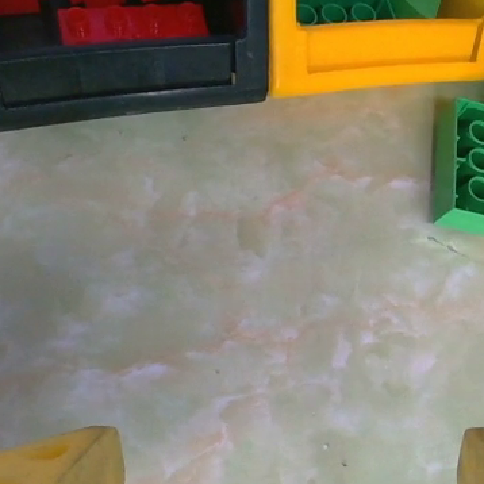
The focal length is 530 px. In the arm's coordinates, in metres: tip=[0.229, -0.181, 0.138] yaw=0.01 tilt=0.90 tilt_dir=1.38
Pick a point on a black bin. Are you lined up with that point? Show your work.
Black bin: at (110, 73)
Spot straight below the gripper: (210, 440)
Gap right in the image ~ -0.053 m
Gap up in the image ~ 0.133 m
Image right, in the arm's axes = (cos(yaw), sin(yaw)) = (cos(0.01), sin(0.01)) = (1.000, 0.010)
Image up, in the arm's axes = (-sin(yaw), cos(yaw)) = (-0.010, 1.000)
Move = gap right * image right + gap up * image up = -0.053 * (1.000, 0.010) + 0.133 * (-0.010, 1.000) = (-0.054, 0.132) m
Target = tip + move = (0.229, -0.181) + (-0.054, 0.132) = (0.175, -0.049) m
Distance to move = sqrt((-0.054)**2 + 0.132**2) = 0.143 m
Lined up (within 0.02 m)? 0.143 >= 0.02, so no
